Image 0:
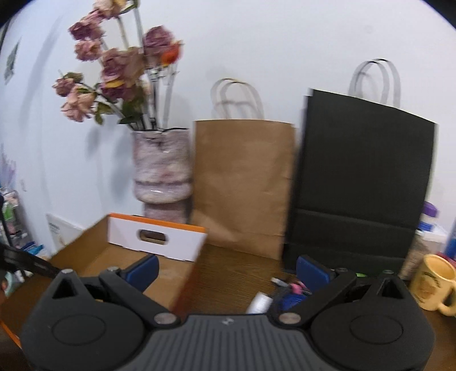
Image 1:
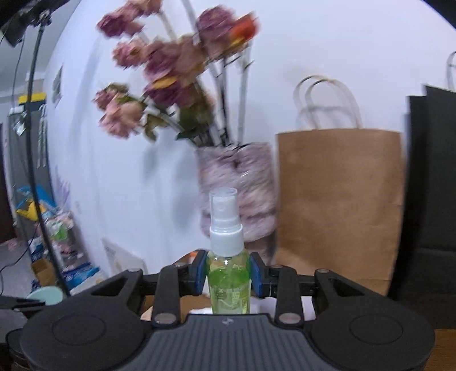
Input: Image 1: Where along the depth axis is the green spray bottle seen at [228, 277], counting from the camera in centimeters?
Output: It's roughly 11.7 cm from the lens.
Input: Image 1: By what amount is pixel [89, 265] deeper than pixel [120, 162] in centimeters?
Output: It's 61.3 cm farther away.
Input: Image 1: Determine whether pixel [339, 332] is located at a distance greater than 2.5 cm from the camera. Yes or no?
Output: Yes
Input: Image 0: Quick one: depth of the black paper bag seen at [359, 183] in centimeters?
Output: It's 30.2 cm away.
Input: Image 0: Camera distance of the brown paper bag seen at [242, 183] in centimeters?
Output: 41.0 cm from the camera.
